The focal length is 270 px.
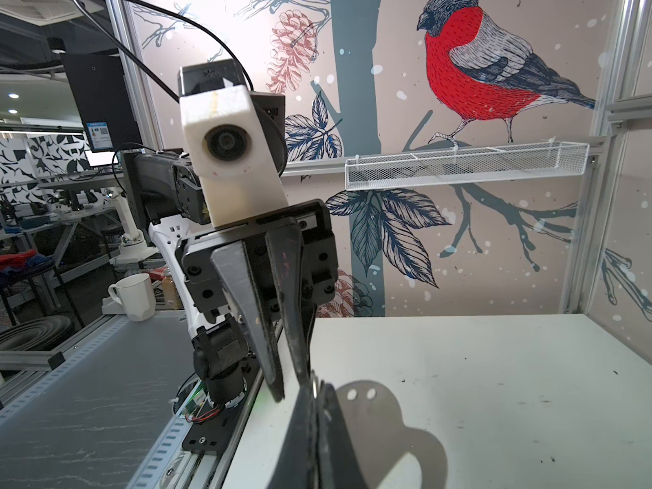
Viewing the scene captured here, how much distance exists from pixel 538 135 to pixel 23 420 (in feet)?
3.82

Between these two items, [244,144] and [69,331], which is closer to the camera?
[244,144]

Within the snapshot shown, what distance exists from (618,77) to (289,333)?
31.37 inches

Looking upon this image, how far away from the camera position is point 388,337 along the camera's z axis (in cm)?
63.4

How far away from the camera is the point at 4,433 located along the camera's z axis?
476 millimetres

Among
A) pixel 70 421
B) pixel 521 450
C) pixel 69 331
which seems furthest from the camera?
pixel 69 331

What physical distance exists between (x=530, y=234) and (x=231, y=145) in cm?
77.5

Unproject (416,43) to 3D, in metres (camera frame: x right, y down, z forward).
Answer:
(0.193, -0.404, 0.589)

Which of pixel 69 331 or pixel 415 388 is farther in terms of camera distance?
pixel 69 331

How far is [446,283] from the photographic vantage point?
0.74m

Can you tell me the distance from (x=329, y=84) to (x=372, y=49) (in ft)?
0.37

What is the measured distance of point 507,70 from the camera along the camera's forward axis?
1.923 ft

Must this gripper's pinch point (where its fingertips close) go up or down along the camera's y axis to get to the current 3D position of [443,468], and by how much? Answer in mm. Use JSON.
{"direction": "down", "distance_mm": 234}

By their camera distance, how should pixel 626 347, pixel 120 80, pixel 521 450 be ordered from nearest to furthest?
pixel 521 450
pixel 626 347
pixel 120 80

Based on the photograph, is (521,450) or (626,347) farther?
(626,347)

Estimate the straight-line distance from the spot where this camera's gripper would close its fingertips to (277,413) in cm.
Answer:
45.0

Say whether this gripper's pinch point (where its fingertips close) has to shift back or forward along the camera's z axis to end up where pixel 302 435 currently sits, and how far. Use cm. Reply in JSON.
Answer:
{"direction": "back", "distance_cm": 2.5}

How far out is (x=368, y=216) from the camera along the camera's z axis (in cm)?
71.3

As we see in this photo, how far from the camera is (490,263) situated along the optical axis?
714mm

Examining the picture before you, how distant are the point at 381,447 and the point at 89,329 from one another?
2.736ft

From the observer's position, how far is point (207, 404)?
0.49 metres

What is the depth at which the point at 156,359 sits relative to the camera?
622 millimetres

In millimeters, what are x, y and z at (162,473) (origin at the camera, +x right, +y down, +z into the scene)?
(-239, 312, 397)

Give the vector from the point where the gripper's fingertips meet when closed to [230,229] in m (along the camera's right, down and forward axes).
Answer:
(-0.057, -0.058, 0.077)

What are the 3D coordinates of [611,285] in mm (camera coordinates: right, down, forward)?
(621, 83, 621)

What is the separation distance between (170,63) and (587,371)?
3.461 feet

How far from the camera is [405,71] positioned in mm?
607
